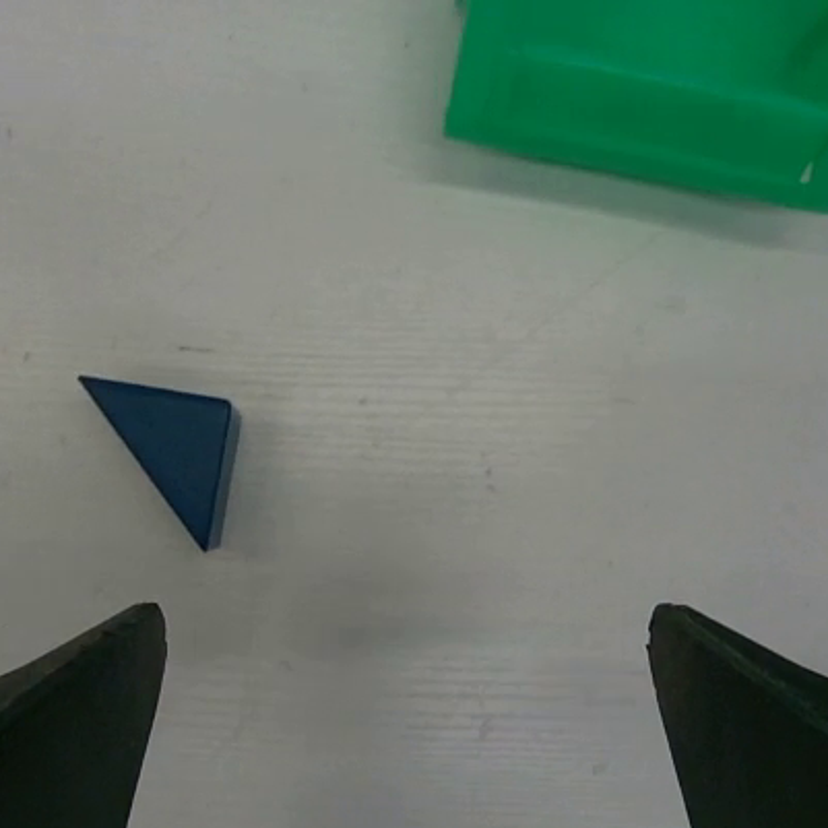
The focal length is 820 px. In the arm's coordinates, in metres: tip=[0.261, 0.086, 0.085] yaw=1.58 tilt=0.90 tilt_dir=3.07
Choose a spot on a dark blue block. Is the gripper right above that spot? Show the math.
Dark blue block: at (182, 434)
Going straight down, the gripper lands at: (385, 575)
Offset right in the image ≈ -0.054 m
Offset up in the image ≈ 0.037 m
Image right, in the arm's axes = (cos(yaw), sin(yaw)) = (cos(1.58), sin(1.58)) = (-0.009, 1.000)
Image up, in the arm's axes = (-sin(yaw), cos(yaw)) = (-1.000, -0.009)
Move = offset right × image right + offset up × image up = -0.054 × (-0.009, 1.000) + 0.037 × (-1.000, -0.009) = (-0.037, -0.054) m
New position = tip + move = (0.261, 0.086) + (-0.037, -0.054) = (0.224, 0.032) m
Length of the move = √((-0.037)² + (-0.054)²) = 0.065 m
Lined up (within 0.02 m)? 0.065 ≥ 0.02, so no
